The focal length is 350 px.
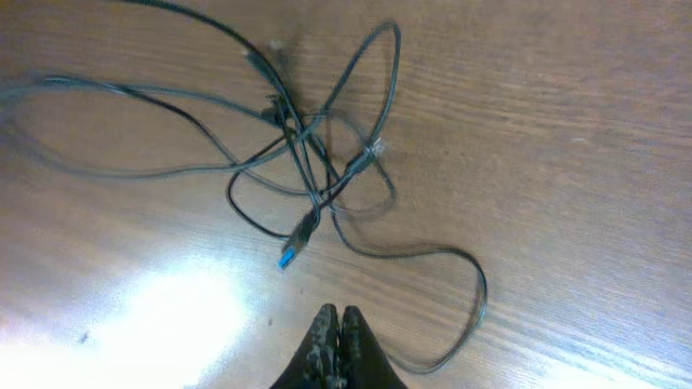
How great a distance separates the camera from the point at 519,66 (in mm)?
262

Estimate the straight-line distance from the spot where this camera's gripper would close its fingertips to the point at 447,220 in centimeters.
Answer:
21.5

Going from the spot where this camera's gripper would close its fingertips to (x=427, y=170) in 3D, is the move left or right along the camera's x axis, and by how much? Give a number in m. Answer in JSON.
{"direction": "right", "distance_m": 0.071}

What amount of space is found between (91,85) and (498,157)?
18.52 inches

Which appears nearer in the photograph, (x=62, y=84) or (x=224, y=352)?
(x=224, y=352)

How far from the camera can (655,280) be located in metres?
0.244

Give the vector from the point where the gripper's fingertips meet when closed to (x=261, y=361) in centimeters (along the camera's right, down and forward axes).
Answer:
(-8.7, 14.4, 27.7)

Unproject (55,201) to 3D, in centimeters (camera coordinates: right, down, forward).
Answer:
(-39.0, 1.1, 47.2)

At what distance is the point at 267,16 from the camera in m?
0.334

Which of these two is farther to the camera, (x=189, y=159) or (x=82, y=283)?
(x=82, y=283)

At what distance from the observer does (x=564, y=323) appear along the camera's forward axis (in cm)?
26.6

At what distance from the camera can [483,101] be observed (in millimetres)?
273

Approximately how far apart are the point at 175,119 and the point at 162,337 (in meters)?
0.261

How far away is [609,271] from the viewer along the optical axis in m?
0.253

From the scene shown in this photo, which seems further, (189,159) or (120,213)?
(120,213)

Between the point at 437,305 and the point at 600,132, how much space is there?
0.593ft

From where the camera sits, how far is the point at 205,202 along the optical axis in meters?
0.379

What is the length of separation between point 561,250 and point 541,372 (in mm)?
100

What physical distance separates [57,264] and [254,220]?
337mm

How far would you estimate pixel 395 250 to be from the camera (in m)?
0.309

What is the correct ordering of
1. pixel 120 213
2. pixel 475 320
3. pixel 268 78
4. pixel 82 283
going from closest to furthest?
1. pixel 475 320
2. pixel 268 78
3. pixel 120 213
4. pixel 82 283

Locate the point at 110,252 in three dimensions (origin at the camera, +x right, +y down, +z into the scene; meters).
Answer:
(-0.294, 0.075, 0.441)

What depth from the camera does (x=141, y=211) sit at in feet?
1.363

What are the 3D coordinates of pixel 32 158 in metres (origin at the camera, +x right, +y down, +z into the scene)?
(-0.429, -0.049, 0.481)

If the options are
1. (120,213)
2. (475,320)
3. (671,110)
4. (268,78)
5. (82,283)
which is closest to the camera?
(671,110)

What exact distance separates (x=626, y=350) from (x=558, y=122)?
17.4 centimetres

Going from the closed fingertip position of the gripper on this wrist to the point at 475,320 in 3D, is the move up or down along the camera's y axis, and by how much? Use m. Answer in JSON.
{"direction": "down", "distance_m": 0.071}
